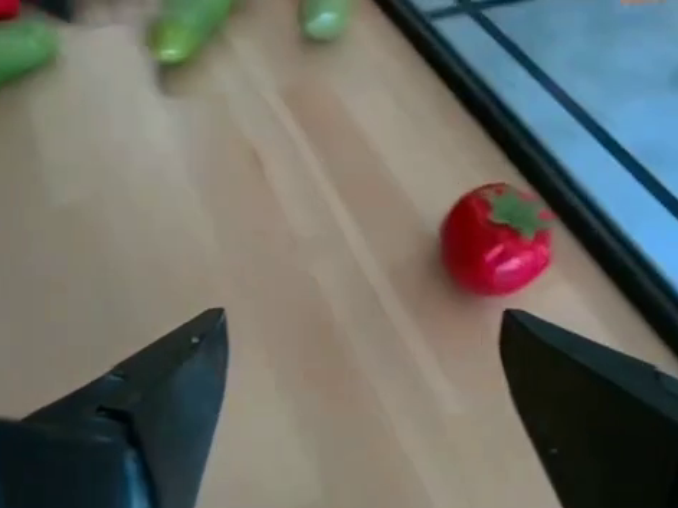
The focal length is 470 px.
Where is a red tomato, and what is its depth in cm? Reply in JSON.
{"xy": [495, 225], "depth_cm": 26.6}
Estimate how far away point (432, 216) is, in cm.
34.2
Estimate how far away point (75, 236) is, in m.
0.308
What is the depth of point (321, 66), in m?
0.419
